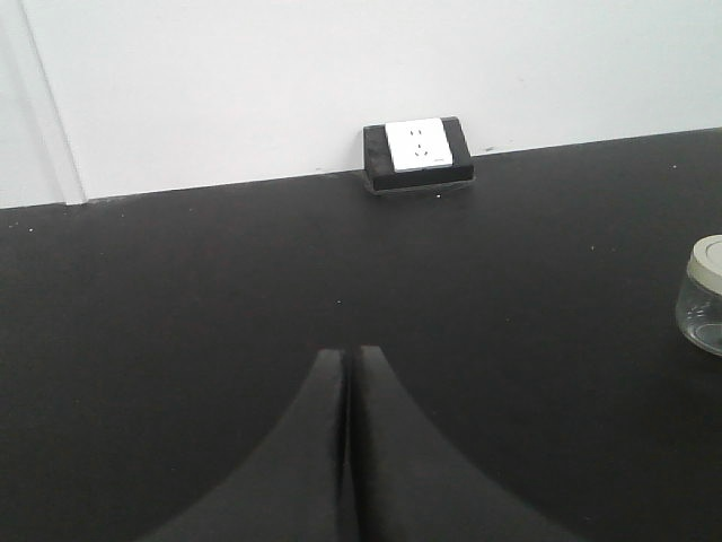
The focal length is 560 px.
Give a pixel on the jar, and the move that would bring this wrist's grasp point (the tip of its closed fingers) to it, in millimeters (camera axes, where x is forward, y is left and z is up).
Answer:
(704, 295), offset (322, -280, -9)

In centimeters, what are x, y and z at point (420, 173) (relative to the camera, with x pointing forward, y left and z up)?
(78.8, -10.1, 10.3)

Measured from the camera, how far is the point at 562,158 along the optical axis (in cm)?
84.9

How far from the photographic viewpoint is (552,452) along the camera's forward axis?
15.41 inches

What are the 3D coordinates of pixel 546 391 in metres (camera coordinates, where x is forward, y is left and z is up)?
(0.440, -0.155, -0.114)

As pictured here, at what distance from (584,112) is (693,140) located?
0.175 meters

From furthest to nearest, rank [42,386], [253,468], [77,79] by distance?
[77,79] > [42,386] > [253,468]

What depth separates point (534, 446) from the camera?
396 mm

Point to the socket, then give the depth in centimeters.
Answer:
[417, 148], 80.3 centimeters

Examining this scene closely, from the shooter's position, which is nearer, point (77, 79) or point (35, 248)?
point (35, 248)

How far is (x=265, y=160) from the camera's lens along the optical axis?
84.3 cm

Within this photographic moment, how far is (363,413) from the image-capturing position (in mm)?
91

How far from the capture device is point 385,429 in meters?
0.083

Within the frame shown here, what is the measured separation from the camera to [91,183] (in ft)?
2.680

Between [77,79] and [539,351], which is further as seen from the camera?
[77,79]

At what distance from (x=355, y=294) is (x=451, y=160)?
31.4 centimetres

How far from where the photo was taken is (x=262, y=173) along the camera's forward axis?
852 mm

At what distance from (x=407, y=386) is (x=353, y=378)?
1.196 ft

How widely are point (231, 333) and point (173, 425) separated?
11.2 cm
